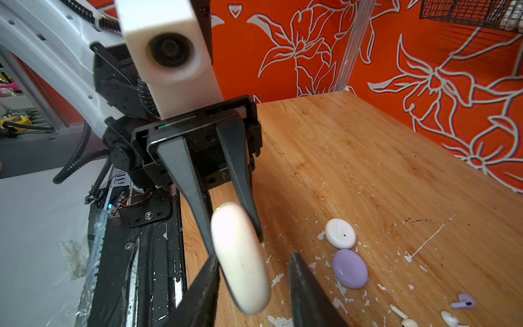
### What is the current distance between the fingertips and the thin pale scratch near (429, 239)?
40.0 cm

